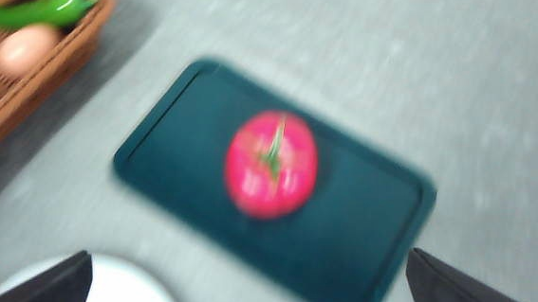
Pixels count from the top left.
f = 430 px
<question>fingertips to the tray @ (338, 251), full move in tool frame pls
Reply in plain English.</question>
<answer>In the end effector's frame, the offset from the fingertips to the tray @ (338, 251) is 3.0 in right, 5.3 in down and 8.3 in forward.</answer>
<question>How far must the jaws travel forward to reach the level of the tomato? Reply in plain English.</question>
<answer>The forward offset of the tomato from the gripper's fingertips along the tool axis is 8.1 in.</answer>
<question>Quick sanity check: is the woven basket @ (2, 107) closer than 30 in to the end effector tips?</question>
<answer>Yes.</answer>
